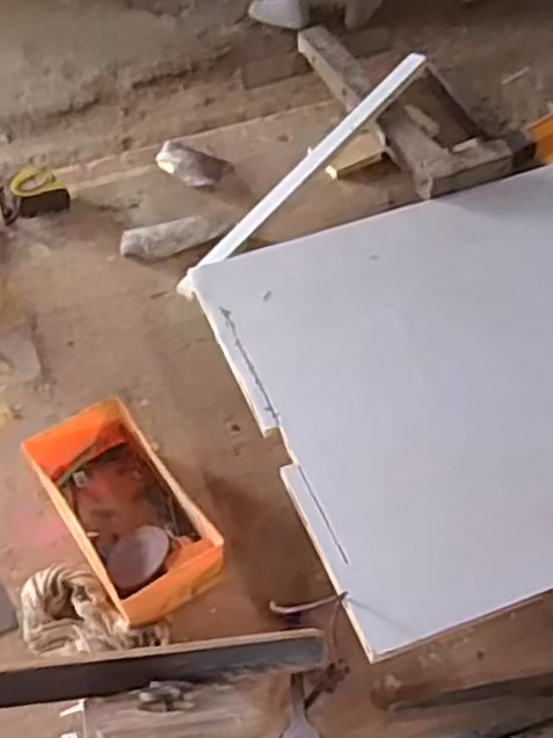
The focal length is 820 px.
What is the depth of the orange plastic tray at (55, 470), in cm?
91.2
